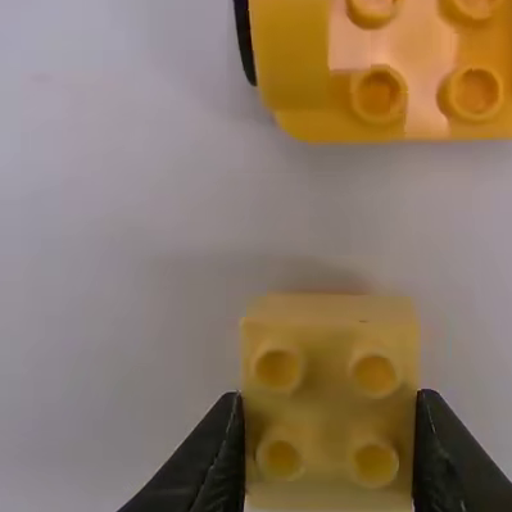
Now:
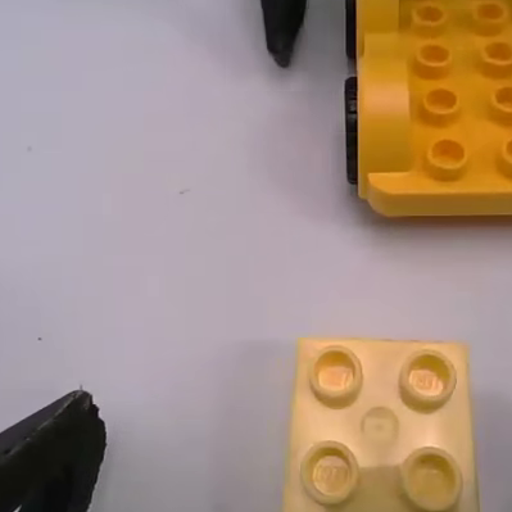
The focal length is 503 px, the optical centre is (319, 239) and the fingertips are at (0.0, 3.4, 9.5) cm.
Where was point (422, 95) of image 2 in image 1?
out of view
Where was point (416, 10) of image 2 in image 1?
out of view
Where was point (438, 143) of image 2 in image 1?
[365, 78]
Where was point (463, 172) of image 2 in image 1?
[396, 122]
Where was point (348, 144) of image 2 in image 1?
[241, 42]
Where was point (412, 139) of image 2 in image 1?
[331, 54]
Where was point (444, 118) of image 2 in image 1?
[379, 21]
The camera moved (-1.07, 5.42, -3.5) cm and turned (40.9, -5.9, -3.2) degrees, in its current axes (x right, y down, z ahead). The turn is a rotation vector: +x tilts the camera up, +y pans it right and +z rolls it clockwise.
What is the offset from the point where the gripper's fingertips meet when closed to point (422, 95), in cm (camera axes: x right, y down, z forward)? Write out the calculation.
In image 1: out of view, so can't triangulate
Depth ≈ 11.8 cm
Right of the camera = (x - centre x) × depth / focal length = (422 - 319) × 11.8 / 503 = 2.4 cm
Down from the camera = (y - centre y) × depth / focal length = (95 - 239) × 11.8 / 503 = -3.4 cm
From the fingertips = (right, down, depth) - fingertips = (2.4, -3.4, 11.8) - (0.0, 3.4, 9.5) = (2.4, -6.8, 2.3) cm
Between the fingers? no
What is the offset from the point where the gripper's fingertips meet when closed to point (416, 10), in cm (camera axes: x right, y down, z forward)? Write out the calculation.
In image 1: out of view, so can't triangulate
Depth ≈ 13.5 cm
Right of the camera = (x - centre x) × depth / focal length = (416 - 319) × 13.5 / 503 = 2.6 cm
Down from the camera = (y - centre y) × depth / focal length = (10 - 239) × 13.5 / 503 = -6.1 cm
From the fingertips = (right, down, depth) - fingertips = (2.6, -6.1, 13.5) - (0.0, 3.4, 9.5) = (2.6, -9.5, 4.0) cm
Between the fingers? no
